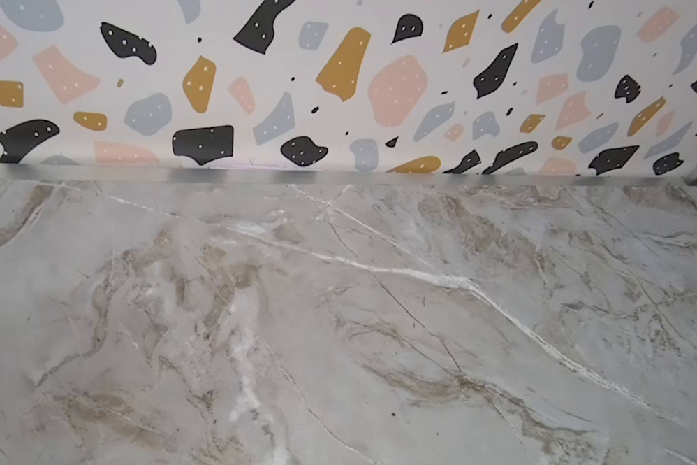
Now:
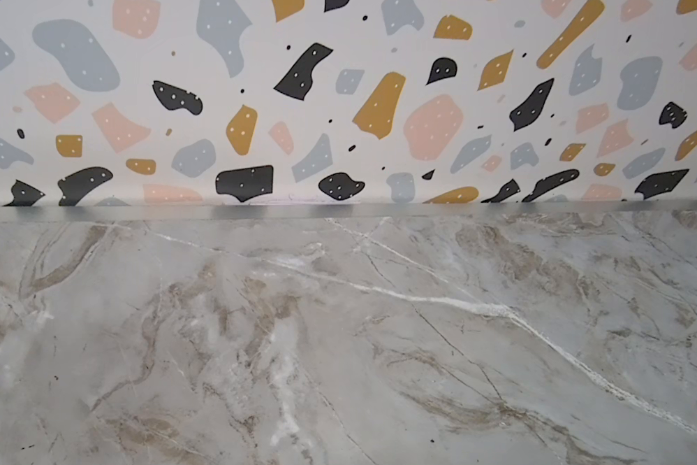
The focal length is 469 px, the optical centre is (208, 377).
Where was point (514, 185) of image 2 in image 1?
[475, 156]
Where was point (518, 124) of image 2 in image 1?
[481, 92]
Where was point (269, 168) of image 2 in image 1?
[229, 129]
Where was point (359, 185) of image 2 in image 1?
[322, 151]
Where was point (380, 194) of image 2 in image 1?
[343, 161]
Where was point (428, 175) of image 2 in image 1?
[391, 142]
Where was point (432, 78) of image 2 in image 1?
[398, 36]
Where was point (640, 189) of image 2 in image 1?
[593, 165]
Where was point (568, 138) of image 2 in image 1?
[529, 108]
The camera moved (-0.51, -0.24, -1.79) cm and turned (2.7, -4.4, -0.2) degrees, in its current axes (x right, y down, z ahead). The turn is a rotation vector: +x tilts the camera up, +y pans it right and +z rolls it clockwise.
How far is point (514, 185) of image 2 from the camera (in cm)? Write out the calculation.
Match in image 1: (475, 156)
Lens distortion: small, but non-square pixels can throw off triangulation
Estimated depth ≈ 49.6 cm
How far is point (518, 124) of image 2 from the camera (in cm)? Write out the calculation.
Match in image 1: (481, 92)
Lens distortion: small, but non-square pixels can throw off triangulation
Estimated depth ≈ 43.7 cm
